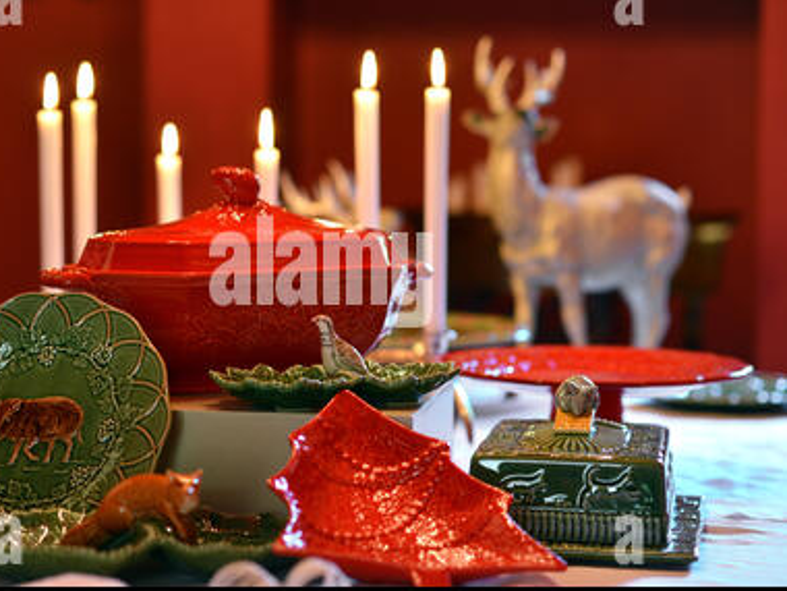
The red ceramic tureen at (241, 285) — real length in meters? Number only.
0.32
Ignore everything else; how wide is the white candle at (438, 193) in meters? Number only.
0.02
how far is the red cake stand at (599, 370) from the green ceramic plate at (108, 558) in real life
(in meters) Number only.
0.80
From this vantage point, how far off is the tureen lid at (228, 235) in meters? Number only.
1.75
